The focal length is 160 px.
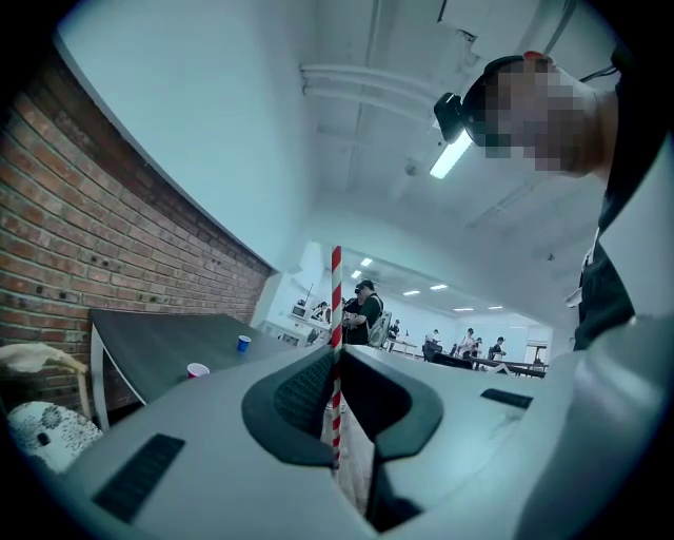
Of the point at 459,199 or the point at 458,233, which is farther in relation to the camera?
the point at 458,233

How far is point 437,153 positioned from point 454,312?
22.128ft

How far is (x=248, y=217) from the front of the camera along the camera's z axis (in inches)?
46.27

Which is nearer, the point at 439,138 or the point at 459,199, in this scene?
the point at 439,138

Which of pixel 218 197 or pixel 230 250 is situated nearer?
pixel 218 197

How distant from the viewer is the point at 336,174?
2.439 m

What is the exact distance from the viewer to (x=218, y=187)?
772 mm

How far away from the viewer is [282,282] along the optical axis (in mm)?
2389

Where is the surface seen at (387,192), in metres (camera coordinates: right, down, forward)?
(0.887, -1.378, 2.652)

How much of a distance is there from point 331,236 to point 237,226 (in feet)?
5.423

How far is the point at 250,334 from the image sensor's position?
1.217 meters

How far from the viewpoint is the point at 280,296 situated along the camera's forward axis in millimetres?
2461

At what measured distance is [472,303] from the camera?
5122mm

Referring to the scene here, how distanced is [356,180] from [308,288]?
350.4 cm

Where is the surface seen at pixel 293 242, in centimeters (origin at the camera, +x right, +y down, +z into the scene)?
(-70.1, -42.0, 243.8)

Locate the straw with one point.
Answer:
[335, 315]

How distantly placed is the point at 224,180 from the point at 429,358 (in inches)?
213.88

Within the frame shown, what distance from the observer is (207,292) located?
44.17 inches
